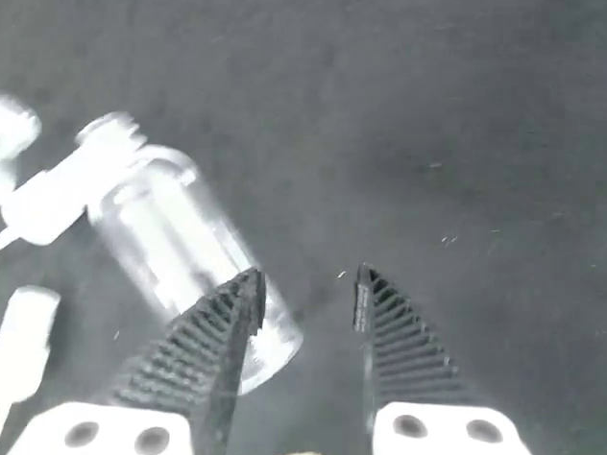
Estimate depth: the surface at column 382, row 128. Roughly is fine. 18 cm from the camera.
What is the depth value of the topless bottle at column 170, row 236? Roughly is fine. Looks like 16 cm.
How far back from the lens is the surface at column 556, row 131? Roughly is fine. 18 cm, roughly.
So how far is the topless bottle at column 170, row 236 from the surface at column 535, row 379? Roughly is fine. Just about 17 cm.
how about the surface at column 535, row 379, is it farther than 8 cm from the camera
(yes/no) Yes
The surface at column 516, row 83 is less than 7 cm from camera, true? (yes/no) No
